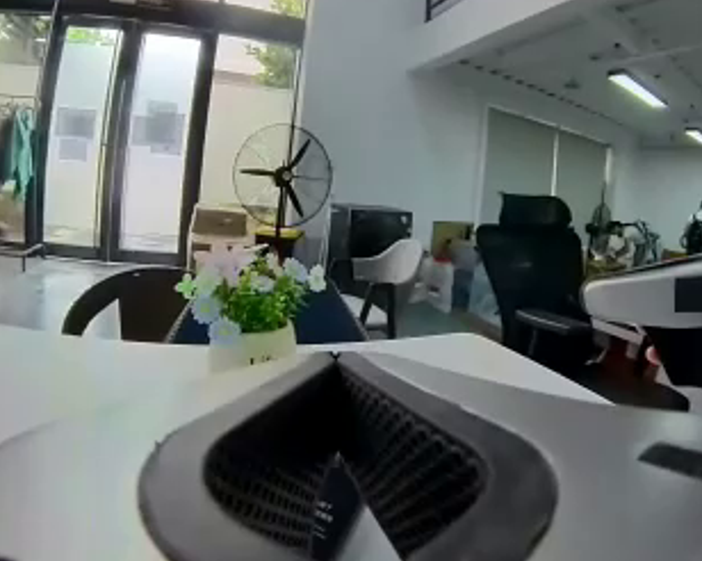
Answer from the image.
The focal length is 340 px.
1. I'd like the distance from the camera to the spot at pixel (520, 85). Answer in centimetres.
roughly 370.8 centimetres
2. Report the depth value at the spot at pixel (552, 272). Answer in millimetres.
roughly 1260 millimetres
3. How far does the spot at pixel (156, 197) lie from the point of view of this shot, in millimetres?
roughly 2994 millimetres
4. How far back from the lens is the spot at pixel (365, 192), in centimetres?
roughly 333.7 centimetres
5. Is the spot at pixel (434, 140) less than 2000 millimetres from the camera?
no
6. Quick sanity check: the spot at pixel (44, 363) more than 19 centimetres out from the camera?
yes
